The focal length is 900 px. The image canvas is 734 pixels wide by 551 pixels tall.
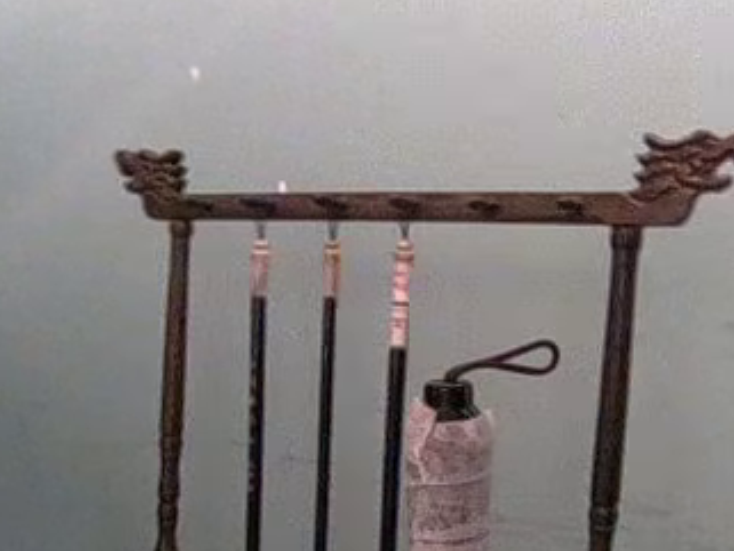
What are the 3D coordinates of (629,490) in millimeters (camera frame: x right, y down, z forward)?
(148, 120, 489)

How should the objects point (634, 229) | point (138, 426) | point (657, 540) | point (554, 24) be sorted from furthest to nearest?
point (138, 426)
point (554, 24)
point (657, 540)
point (634, 229)

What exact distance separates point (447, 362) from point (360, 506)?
119 millimetres

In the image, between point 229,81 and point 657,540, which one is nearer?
point 657,540

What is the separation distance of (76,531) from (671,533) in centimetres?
50.1

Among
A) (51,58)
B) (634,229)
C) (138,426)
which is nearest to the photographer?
(634,229)

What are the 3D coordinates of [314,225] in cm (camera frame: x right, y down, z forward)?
(-3.5, -3.3, 61.5)

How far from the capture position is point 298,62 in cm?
61.9

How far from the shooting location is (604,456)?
1.247ft

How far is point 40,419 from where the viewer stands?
77.5cm

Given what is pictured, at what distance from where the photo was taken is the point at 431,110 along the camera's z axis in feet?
1.844

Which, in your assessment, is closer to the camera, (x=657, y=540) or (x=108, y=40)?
(x=657, y=540)

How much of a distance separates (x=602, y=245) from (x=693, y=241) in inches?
1.97

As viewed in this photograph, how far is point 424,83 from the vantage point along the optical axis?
565 mm

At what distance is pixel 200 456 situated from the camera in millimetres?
671

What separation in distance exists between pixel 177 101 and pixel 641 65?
341 mm

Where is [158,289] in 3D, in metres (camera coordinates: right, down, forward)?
(-0.158, 0.012, 0.696)

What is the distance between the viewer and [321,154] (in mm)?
608

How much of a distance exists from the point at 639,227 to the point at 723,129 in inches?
4.88

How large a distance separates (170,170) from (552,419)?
258 mm

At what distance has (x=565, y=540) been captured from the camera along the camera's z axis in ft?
1.674

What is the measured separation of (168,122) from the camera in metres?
0.686

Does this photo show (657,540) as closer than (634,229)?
No
